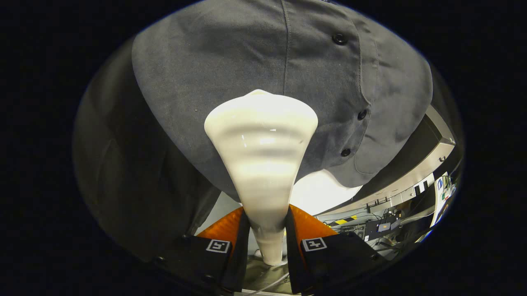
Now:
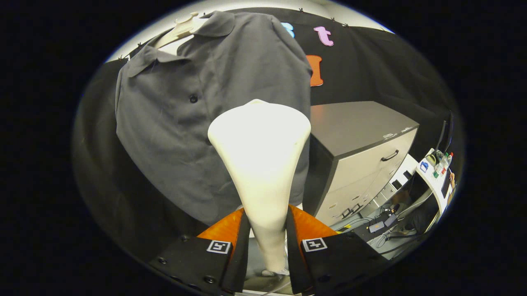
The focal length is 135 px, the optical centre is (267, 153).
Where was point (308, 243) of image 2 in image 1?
on the gripper
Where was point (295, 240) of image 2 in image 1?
on the gripper
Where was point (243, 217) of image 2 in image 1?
on the gripper
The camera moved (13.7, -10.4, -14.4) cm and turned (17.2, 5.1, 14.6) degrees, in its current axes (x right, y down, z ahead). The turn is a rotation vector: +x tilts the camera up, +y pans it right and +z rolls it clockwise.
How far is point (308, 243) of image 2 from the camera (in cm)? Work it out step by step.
Match in image 1: it moves with the camera, so can't triangulate
Depth ~ 6.3 cm
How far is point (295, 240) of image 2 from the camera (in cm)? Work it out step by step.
Match in image 1: it moves with the camera, so can't triangulate
Depth ~ 7.2 cm
